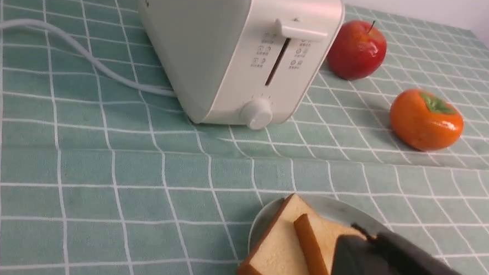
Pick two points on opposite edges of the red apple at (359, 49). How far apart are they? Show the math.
True span ~ 8.6 cm
Edges: (344, 79), (374, 21)
Span in the image = sqrt((374 - 344)**2 + (79 - 21)**2) = 65 px
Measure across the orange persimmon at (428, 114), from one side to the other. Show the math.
True span ~ 6.7 cm
Edges: (411, 146), (439, 97)
Span in the image = sqrt((439 - 411)**2 + (146 - 97)**2) = 56 px
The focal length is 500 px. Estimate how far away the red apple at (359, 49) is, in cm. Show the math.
Distance = focal length * true span / span in the image = 500 * 8.6 / 65 = 66.2 cm
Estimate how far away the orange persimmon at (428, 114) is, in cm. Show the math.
Distance = focal length * true span / span in the image = 500 * 6.7 / 56 = 59.8 cm
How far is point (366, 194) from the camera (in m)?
0.536
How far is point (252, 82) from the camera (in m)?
0.485
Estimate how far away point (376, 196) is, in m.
0.540
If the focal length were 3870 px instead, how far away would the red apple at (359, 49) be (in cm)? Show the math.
Distance = focal length * true span / span in the image = 3870 * 8.6 / 65 = 512.0 cm
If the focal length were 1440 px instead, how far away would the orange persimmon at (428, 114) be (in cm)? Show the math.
Distance = focal length * true span / span in the image = 1440 * 6.7 / 56 = 172.3 cm
